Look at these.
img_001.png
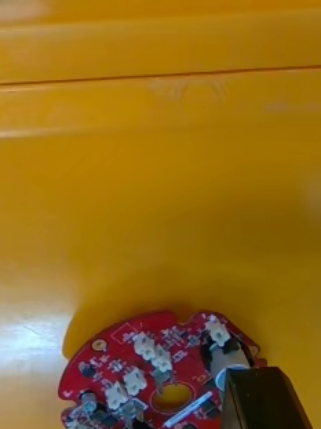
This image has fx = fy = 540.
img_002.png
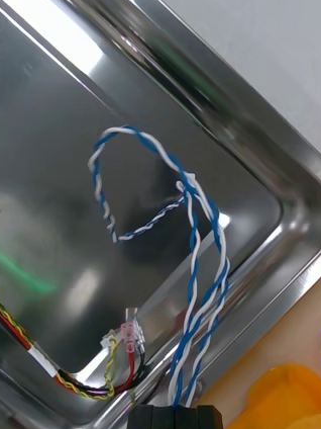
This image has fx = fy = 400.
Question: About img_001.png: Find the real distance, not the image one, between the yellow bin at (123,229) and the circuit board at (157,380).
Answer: 2.8 inches

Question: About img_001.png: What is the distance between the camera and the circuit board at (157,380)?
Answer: 10.0 inches

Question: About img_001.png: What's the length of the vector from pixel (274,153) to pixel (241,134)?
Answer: 0.6 inches

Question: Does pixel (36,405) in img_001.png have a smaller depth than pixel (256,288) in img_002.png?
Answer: no

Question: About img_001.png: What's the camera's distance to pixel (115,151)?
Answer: 8.5 inches

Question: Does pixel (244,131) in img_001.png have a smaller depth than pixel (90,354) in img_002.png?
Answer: yes

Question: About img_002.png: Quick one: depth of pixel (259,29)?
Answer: 8.9 inches

